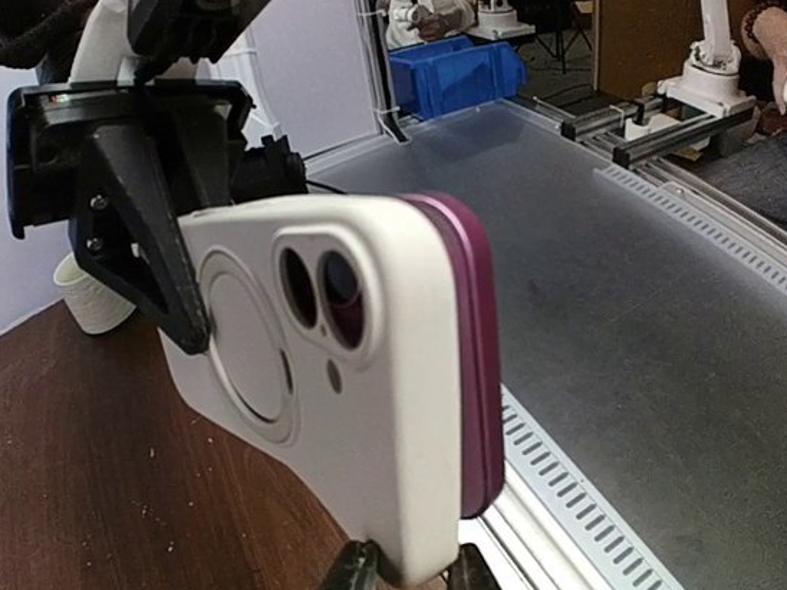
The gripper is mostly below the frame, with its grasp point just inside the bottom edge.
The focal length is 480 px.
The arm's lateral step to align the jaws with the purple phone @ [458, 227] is 0.7cm to the right.
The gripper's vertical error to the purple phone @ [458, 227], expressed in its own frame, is 6.7cm up.
